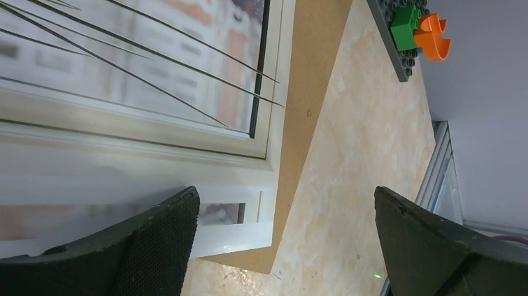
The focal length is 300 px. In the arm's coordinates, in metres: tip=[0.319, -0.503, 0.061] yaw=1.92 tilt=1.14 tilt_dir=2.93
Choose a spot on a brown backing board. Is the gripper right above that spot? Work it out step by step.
Brown backing board: pixel (323, 3)
Going straight down, the gripper lands at: (233, 189)
Offset right in the image ≈ 0.084 m
Offset up in the image ≈ 0.141 m
Image right, in the arm's axes = (cos(yaw), sin(yaw)) = (cos(1.92), sin(1.92)) = (-0.342, 0.940)
Image up, in the arm's axes = (-sin(yaw), cos(yaw)) = (-0.940, -0.342)
Move = offset right × image right + offset up × image up = 0.084 × (-0.342, 0.940) + 0.141 × (-0.940, -0.342) = (-0.161, 0.031) m
New position = tip + move = (0.319, -0.503) + (-0.161, 0.031) = (0.158, -0.472) m
Distance to move = √((-0.161)² + 0.031²) = 0.164 m
Lined up (within 0.02 m)? 0.164 ≥ 0.02, so no
